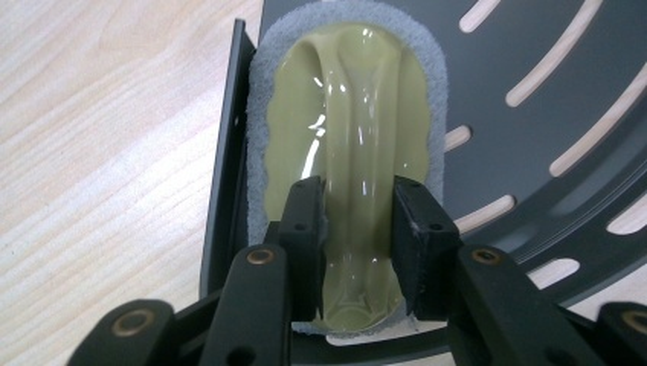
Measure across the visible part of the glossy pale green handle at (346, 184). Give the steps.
True size ≈ 9.1 cm
Edges: (341, 330), (352, 24)
Size in pixels = √((352 - 341)² + (330 - 24)²) = 306 px
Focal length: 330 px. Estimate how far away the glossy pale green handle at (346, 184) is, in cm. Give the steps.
Distance = focal length · true size / size in pixels = 330 · 9.1 / 306 = 9.8 cm
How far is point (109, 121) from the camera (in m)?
0.152
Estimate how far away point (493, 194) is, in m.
0.160
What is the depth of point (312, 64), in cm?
9.9
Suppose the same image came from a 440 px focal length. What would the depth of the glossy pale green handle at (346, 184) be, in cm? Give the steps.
Distance = focal length · true size / size in pixels = 440 · 9.1 / 306 = 13.1 cm
